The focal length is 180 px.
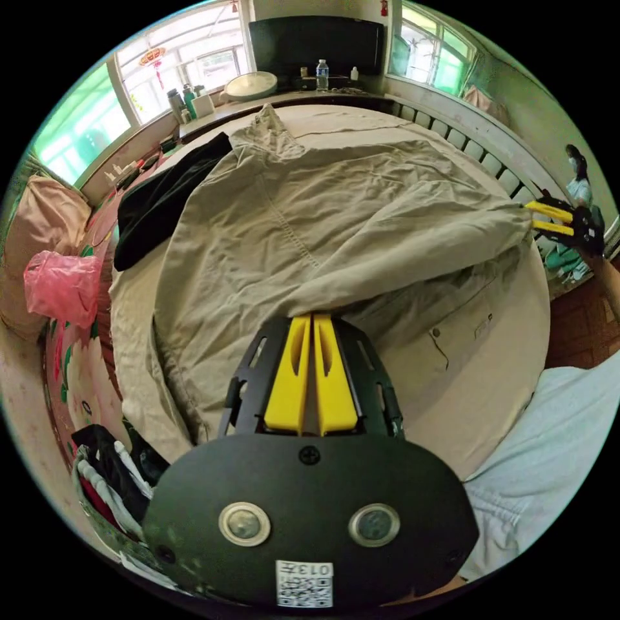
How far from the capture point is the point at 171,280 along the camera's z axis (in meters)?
0.204

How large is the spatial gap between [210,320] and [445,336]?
0.292m

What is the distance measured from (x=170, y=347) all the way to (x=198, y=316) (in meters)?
0.059

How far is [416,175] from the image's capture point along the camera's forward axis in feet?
1.002

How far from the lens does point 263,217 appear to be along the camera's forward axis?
0.265 m

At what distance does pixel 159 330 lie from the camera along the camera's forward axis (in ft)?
0.625

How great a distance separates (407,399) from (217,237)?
1.131 feet

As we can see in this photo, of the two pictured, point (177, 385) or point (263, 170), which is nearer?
point (177, 385)

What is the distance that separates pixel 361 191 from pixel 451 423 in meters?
0.408

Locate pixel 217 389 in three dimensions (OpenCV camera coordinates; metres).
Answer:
(-0.104, 0.082, 0.173)

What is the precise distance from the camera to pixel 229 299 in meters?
0.209

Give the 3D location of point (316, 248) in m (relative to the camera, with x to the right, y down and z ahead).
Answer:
(0.006, -0.094, 0.248)

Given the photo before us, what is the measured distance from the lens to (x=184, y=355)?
189 millimetres

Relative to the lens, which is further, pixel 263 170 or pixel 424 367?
pixel 263 170

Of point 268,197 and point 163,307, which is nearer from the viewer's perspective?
point 163,307

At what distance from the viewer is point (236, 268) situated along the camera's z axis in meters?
0.229

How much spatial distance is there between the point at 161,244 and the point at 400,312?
44.0cm

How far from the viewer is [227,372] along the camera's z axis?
0.179 metres

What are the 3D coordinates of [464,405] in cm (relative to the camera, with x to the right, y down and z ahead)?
(22.0, 13.1, 18.6)

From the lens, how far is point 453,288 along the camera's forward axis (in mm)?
207

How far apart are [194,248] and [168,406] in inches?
8.90
